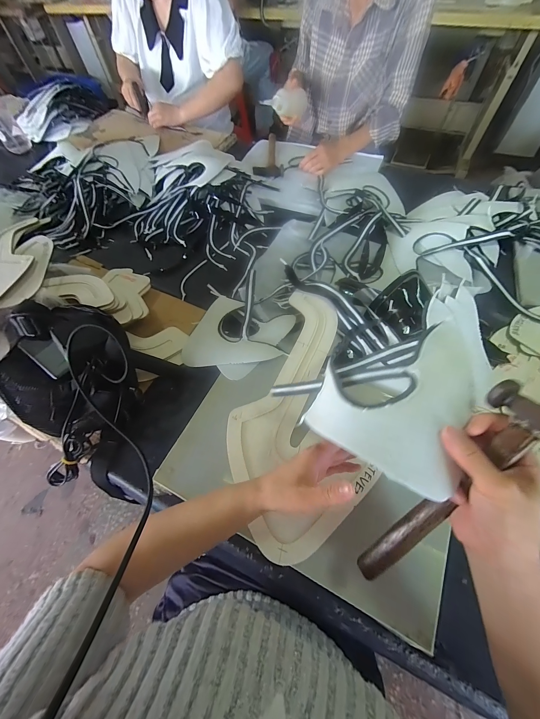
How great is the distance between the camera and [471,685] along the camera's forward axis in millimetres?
301

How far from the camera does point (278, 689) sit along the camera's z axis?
19.1 cm

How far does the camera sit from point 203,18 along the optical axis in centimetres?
85.0

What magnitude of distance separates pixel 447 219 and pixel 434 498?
680 millimetres

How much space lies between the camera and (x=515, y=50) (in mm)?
1461

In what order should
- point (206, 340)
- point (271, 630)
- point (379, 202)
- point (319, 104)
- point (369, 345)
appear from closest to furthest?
point (271, 630), point (369, 345), point (206, 340), point (379, 202), point (319, 104)

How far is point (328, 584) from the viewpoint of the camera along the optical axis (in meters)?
0.336

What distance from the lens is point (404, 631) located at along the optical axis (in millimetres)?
309

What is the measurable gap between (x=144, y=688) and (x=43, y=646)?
0.089m

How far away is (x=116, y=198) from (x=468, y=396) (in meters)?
0.966

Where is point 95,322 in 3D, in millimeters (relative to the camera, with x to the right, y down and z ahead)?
(-319, -68, 486)

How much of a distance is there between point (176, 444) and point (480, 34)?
245.1cm

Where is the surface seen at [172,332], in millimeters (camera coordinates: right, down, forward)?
(-202, -56, 549)

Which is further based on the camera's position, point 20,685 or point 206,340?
point 206,340

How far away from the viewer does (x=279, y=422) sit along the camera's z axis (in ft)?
1.423

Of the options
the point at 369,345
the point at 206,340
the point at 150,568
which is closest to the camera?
the point at 150,568

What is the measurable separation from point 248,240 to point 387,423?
0.588 metres

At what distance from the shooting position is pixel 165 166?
80.6 centimetres

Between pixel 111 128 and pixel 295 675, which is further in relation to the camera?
pixel 111 128

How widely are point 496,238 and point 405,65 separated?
0.537m

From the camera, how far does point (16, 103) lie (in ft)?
3.604

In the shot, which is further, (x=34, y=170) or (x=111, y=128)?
(x=111, y=128)

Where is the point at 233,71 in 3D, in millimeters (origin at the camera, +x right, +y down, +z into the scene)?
(-124, -975, 899)
